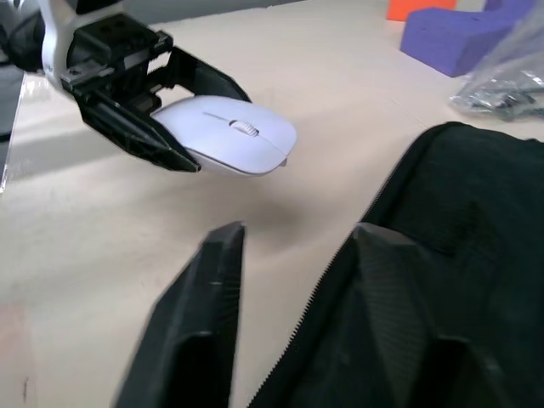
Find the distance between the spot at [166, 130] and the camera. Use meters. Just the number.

0.176

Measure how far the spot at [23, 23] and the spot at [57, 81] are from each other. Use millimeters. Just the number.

46

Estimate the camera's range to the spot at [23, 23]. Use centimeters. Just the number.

20.2

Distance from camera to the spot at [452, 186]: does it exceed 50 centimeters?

No.

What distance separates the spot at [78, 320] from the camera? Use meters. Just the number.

0.187

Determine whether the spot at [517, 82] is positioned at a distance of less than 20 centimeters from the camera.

No.

